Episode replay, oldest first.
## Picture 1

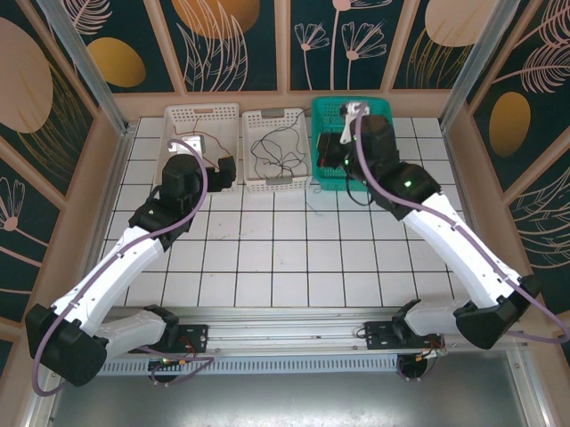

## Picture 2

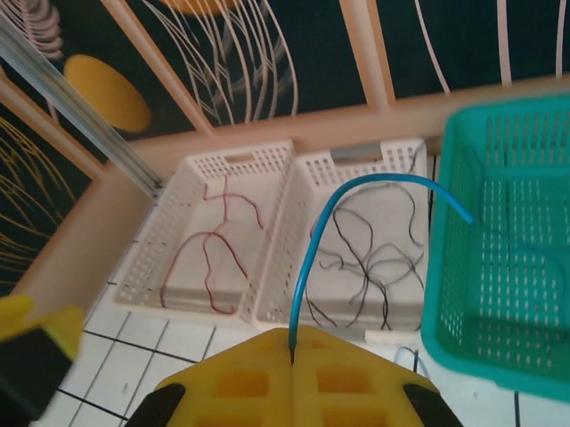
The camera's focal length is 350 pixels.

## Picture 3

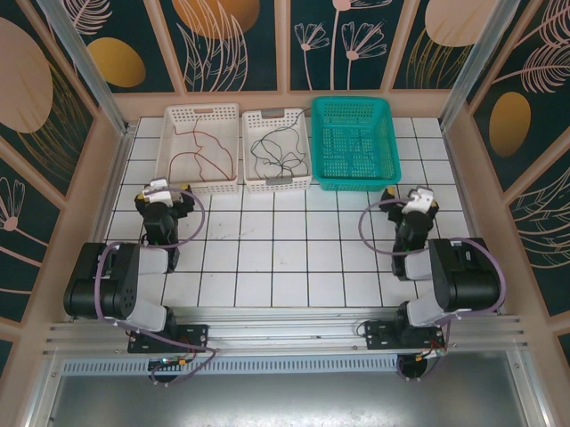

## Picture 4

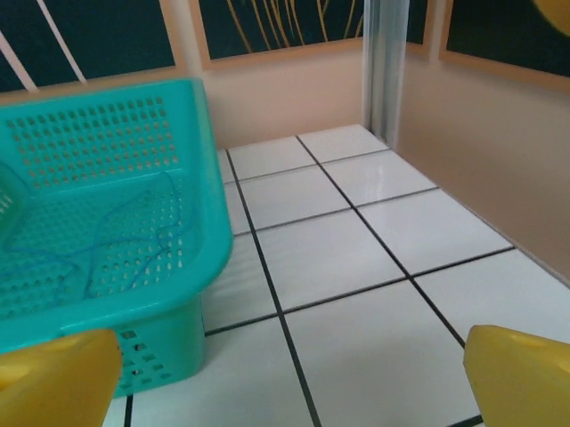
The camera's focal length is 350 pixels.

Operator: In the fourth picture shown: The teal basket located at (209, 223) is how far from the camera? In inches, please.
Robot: About 6.1 in
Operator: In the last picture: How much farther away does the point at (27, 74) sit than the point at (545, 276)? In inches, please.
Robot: About 5.6 in
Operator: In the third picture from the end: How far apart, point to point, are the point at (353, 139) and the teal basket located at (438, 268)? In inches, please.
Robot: About 12.6 in
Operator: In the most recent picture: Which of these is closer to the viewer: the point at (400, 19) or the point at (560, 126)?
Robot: The point at (560, 126)
